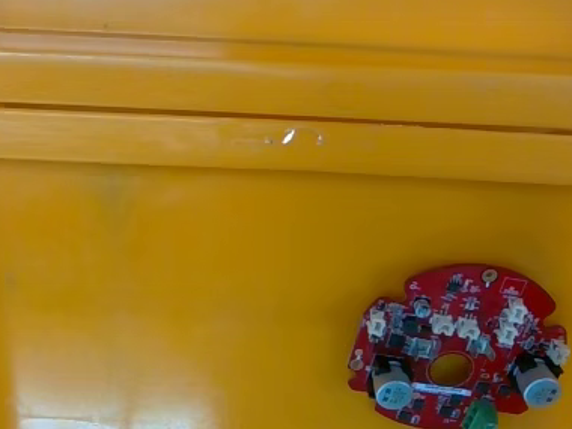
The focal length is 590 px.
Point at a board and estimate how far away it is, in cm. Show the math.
Pixel: (456, 348)
Opposite edges: (363, 317), (558, 379)
Apparent span = √((558 - 363)² + (379 - 317)²) = 205 px
Actual span ≈ 8.7 cm
Distance from the camera = focal length × actual span / apparent span = 590 × 8.7 / 205 = 25.0 cm
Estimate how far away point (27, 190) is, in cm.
24.4
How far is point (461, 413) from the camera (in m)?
0.28
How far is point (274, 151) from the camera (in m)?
0.18
